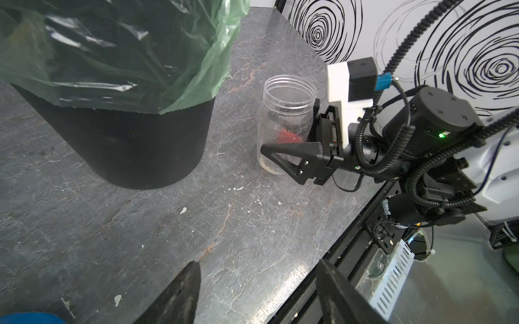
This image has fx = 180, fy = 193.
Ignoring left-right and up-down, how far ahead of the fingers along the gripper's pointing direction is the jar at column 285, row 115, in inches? 6.6 in.
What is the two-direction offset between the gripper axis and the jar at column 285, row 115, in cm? Right: 3.5 cm and up: 3.6 cm.
